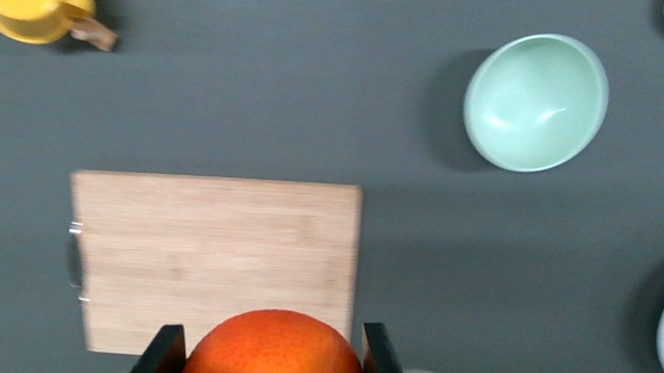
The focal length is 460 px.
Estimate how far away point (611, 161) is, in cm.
51.5
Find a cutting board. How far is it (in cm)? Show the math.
Position in the image: (189, 250)
Opposite edges: (81, 261), (355, 272)
Apparent size = sqrt((355 - 81)**2 + (272 - 261)**2) = 274 px
Actual size ~ 33.0 cm
Depth = focal length * actual size / apparent size = 460 * 33.0 / 274 = 55.4 cm
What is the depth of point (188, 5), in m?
0.49
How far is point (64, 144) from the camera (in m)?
0.53
